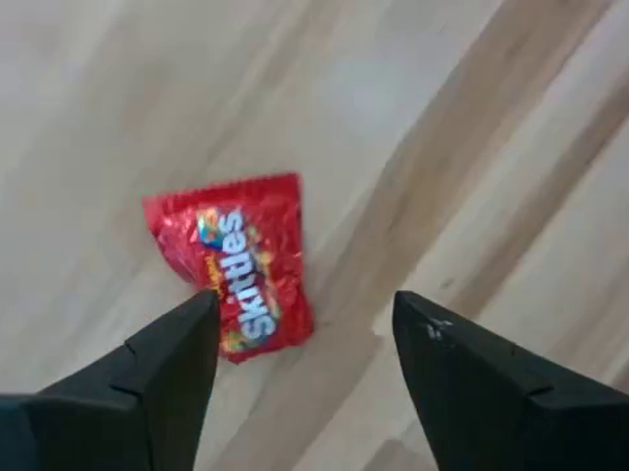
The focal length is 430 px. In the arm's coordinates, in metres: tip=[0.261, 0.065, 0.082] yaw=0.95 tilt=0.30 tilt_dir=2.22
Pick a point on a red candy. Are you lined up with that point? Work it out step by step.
Red candy: at (240, 267)
Spot straight below the gripper: (279, 269)
Error right in the image ≈ -0.017 m
Error up in the image ≈ 0.001 m
Image right, in the arm's axes = (cos(yaw), sin(yaw)) = (cos(0.95), sin(0.95)) = (0.582, 0.813)
Image up, in the arm's axes = (-sin(yaw), cos(yaw)) = (-0.813, 0.582)
Move = error right * image right + error up * image up = -0.017 * (0.582, 0.813) + 0.001 * (-0.813, 0.582) = (-0.011, -0.013) m
Target = tip + move = (0.261, 0.065) + (-0.011, -0.013) = (0.250, 0.052) m
Distance to move = sqrt((-0.011)^2 + (-0.013)^2) = 0.017 m
Lined up (within 0.02 m)? 0.017 < 0.02, so yes
